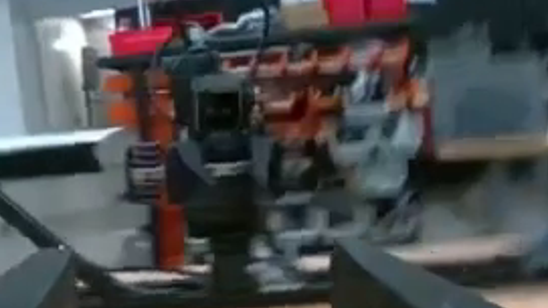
- the point at (x=69, y=33) camera distance: 3.98 m
- distance between the point at (x=69, y=33) and the point at (x=393, y=61): 2.38 m
- depth at the point at (x=300, y=120): 2.39 m
- Euclidean distance the point at (x=300, y=120) to the point at (x=77, y=167): 1.60 m
- distance from camera to the point at (x=180, y=290): 0.79 m
- estimated depth of the point at (x=393, y=61): 2.34 m
